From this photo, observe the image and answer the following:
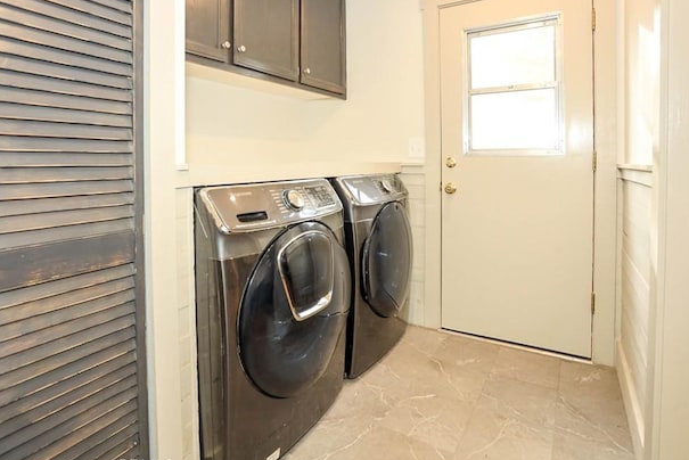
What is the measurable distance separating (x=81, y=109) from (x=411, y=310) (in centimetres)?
209

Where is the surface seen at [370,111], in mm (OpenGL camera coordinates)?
(159, 719, -2637)

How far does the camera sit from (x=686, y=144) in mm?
1002

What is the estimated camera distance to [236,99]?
7.89 ft

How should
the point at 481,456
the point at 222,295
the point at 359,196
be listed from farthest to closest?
the point at 359,196
the point at 481,456
the point at 222,295

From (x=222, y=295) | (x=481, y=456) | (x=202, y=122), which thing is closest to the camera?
(x=222, y=295)

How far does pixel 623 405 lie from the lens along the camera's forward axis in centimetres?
170

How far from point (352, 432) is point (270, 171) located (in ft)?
3.17

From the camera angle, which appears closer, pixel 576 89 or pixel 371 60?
pixel 576 89

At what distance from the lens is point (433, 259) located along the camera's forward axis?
8.24 feet

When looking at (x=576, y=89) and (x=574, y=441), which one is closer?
(x=574, y=441)

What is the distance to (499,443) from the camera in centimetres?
149

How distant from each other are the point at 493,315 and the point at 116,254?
197 centimetres

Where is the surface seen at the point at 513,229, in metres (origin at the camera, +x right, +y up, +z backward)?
(0.89, 0.00, -2.28)

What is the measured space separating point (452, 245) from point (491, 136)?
0.63m

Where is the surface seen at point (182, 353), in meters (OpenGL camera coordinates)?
(-0.44, -0.33, -1.17)

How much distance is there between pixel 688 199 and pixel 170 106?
1.26 m

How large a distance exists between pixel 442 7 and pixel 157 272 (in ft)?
6.84

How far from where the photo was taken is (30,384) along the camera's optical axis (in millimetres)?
837

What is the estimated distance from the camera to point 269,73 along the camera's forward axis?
211cm

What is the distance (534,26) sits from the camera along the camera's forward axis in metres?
2.17

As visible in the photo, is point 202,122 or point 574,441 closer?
point 574,441

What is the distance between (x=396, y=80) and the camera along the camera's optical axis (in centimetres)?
254
